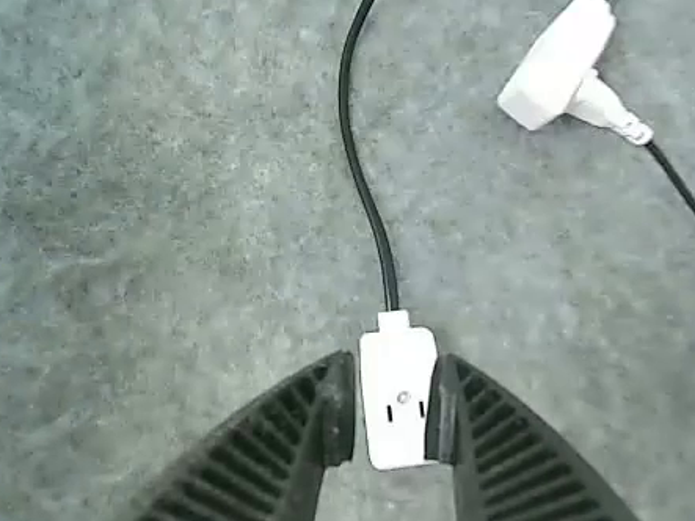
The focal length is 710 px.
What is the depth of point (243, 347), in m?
0.269
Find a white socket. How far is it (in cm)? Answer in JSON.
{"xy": [399, 422], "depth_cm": 25.9}
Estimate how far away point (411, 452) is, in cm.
25.9
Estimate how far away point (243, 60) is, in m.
0.277
